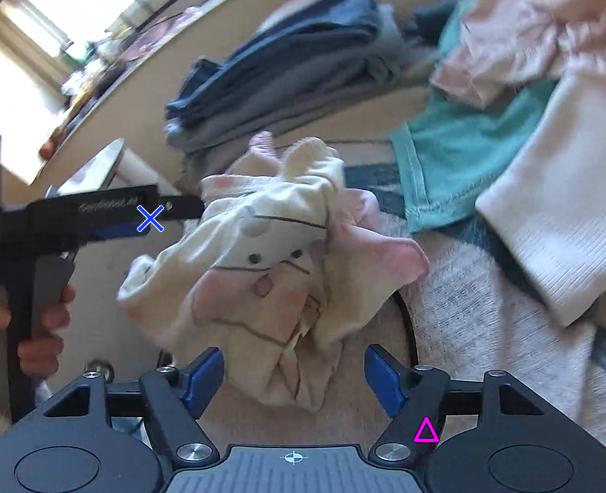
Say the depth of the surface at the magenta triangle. 60 mm
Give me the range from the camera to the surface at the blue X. 196 mm
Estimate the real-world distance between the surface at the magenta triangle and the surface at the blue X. 190 mm
